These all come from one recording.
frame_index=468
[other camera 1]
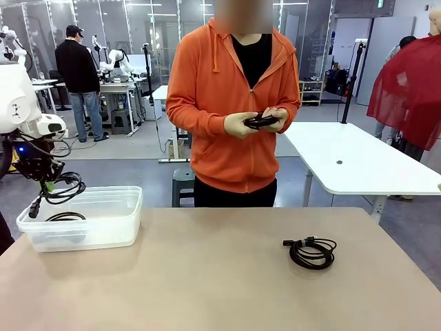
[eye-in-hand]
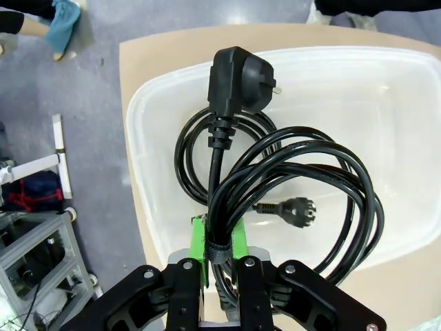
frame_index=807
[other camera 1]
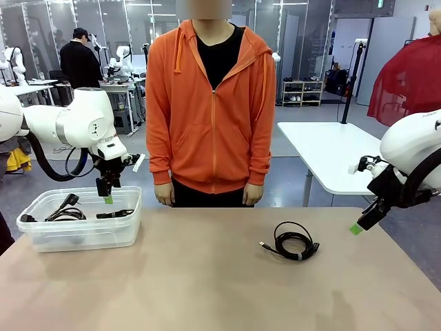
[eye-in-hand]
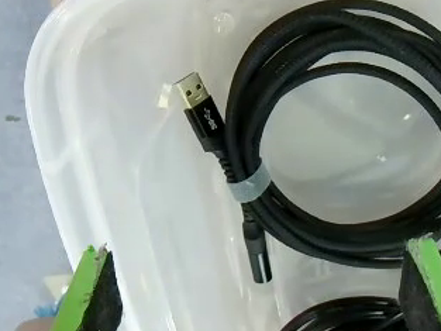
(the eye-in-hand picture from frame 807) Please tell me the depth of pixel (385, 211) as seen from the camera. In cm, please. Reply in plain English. 25.5 centimetres or so.
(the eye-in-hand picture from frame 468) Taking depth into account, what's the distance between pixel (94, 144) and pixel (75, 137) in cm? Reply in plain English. I'd say 14.3 centimetres.
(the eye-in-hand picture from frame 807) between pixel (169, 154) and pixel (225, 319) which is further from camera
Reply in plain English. Pixel (225, 319) sits farther back.
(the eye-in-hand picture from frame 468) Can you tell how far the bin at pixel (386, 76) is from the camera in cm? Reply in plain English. Close to 24.8 centimetres.
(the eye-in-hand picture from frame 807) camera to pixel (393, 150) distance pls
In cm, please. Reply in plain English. About 23.9 centimetres from the camera.
